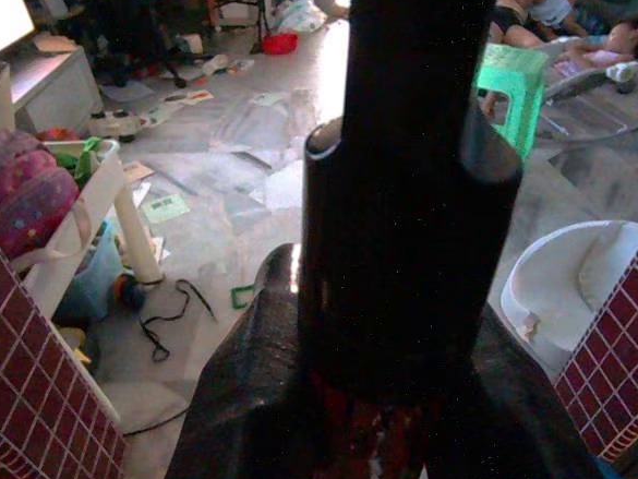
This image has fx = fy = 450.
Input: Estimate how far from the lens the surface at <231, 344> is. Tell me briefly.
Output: Somewhere near 0.07 metres.
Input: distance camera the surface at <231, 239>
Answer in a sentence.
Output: The surface at <231, 239> sits about 1.32 metres away.
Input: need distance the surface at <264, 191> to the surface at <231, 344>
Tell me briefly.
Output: Around 1.46 metres.
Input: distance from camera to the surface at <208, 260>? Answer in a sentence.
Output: It's 1.26 metres away.
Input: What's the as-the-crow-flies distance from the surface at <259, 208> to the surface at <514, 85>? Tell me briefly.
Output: Around 0.82 metres.
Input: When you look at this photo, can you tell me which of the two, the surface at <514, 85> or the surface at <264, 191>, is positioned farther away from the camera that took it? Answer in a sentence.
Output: The farther one is the surface at <264, 191>.
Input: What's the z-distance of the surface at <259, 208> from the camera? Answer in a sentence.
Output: The surface at <259, 208> sits about 1.44 metres away.
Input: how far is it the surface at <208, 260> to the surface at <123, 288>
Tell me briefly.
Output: Just about 0.24 metres.
